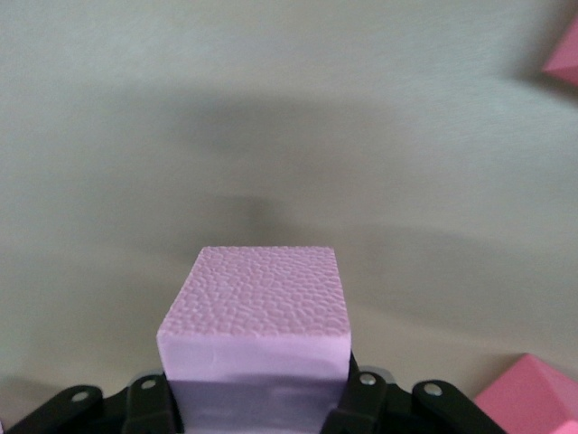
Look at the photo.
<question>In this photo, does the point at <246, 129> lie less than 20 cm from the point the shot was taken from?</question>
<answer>no</answer>
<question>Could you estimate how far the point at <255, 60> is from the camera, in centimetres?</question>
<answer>23.1</answer>
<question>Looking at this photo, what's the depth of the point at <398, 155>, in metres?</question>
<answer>0.231</answer>
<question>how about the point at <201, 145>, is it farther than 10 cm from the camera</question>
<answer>yes</answer>
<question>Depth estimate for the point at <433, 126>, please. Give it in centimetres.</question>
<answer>22.1</answer>
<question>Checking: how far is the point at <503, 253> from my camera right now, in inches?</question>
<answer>9.3</answer>
